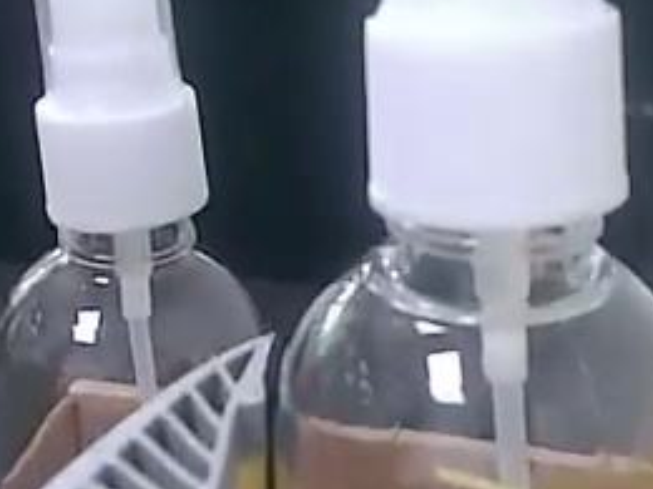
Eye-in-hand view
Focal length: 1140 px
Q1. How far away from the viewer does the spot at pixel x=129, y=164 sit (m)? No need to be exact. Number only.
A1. 0.17

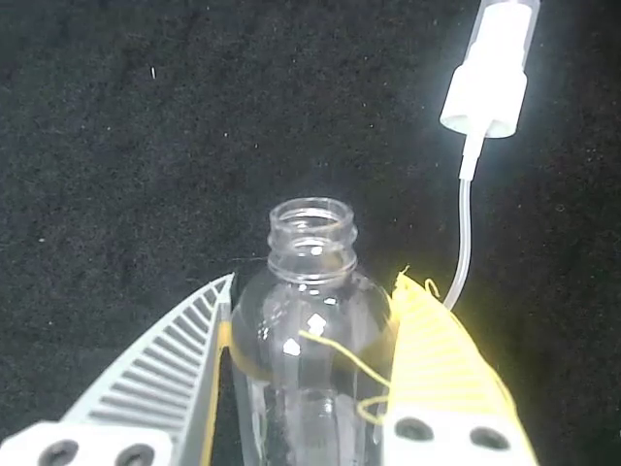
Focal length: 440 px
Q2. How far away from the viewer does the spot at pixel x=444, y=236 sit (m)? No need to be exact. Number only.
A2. 0.16

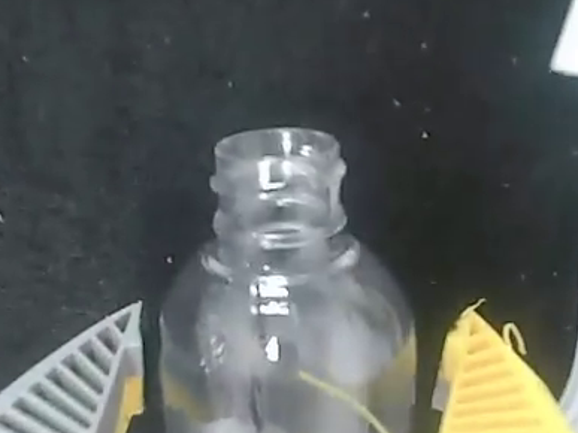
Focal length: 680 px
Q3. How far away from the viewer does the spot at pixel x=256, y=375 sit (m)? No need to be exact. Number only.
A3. 0.11

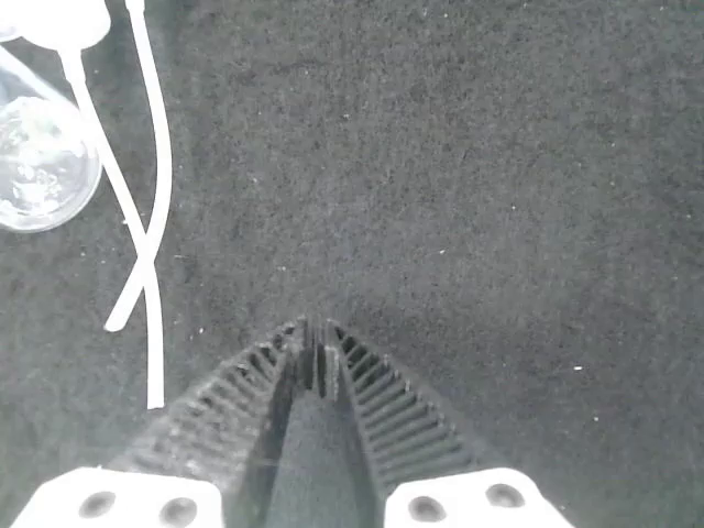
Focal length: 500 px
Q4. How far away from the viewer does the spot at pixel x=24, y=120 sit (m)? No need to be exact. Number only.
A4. 0.16

